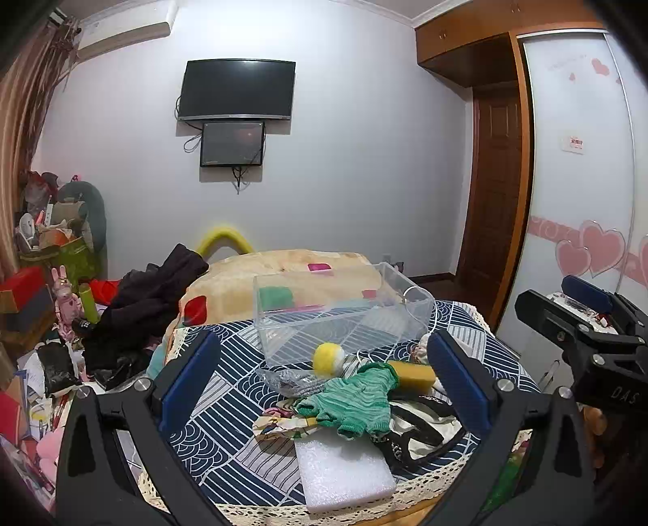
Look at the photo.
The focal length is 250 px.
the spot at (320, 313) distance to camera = 18 in
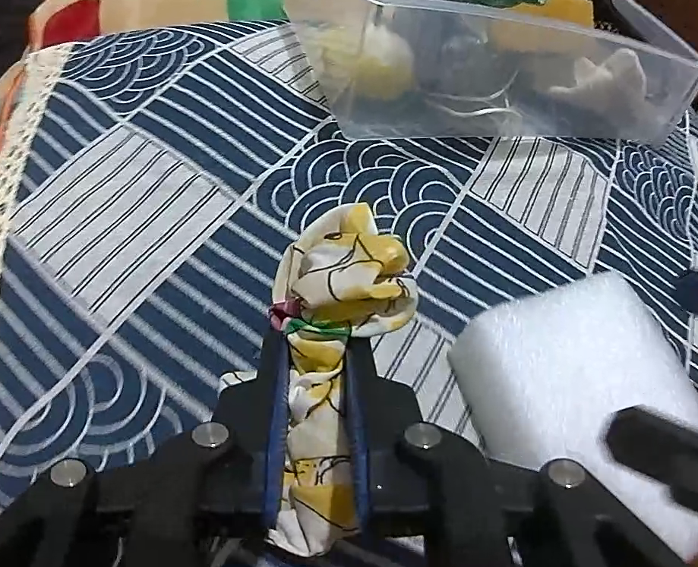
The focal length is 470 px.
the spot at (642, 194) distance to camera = 9 in
